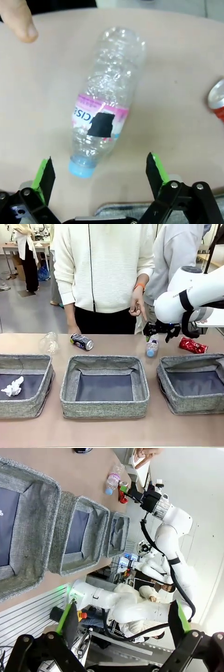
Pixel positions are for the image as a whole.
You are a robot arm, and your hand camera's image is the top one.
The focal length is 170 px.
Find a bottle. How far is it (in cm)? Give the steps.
Pixel: (105, 103)
Edges: (78, 94), (128, 111)
Apparent span = √((128 − 78)² + (111 − 94)²) = 53 px
Physical span ≈ 5.4 cm
Depth = focal length × physical span ÷ apparent span = 170 × 5.4 ÷ 53 = 17.3 cm
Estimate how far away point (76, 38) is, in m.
0.198
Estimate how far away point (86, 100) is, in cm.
16.3
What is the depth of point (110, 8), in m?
0.187
